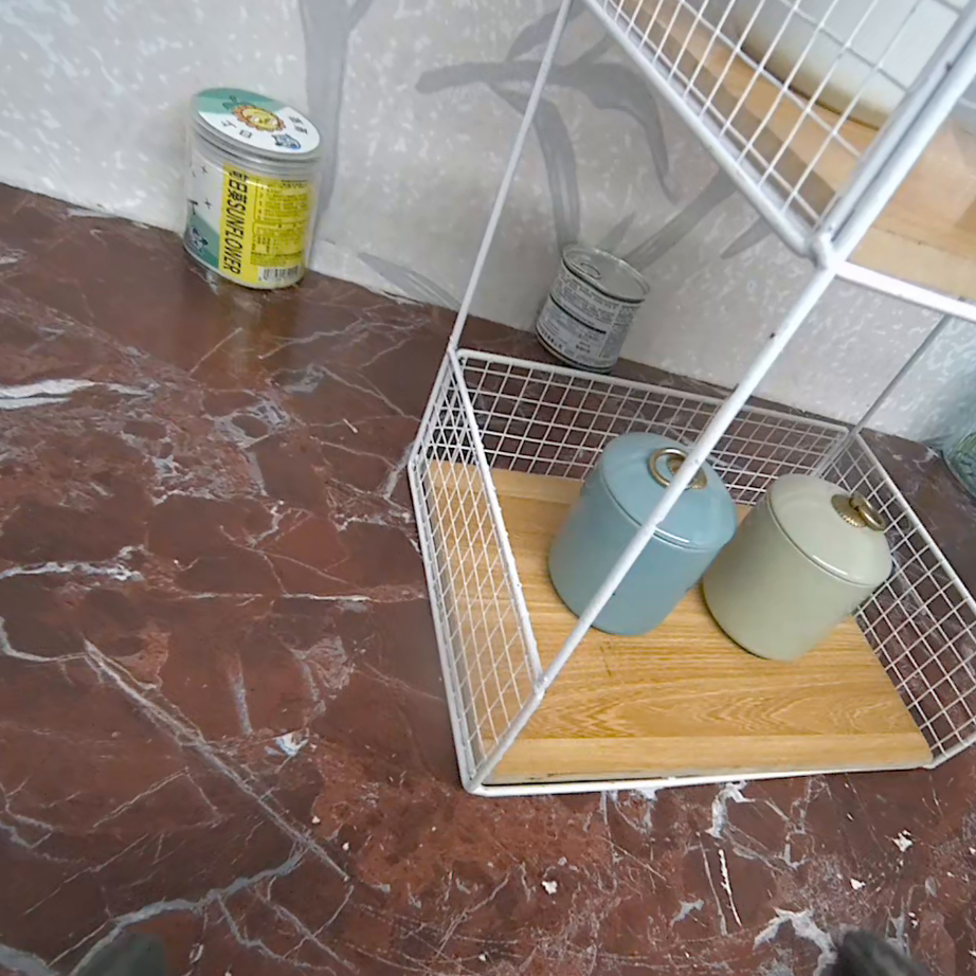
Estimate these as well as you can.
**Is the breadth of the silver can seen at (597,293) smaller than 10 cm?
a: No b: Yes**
b

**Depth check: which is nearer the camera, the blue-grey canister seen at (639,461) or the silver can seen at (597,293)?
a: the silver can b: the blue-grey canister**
b

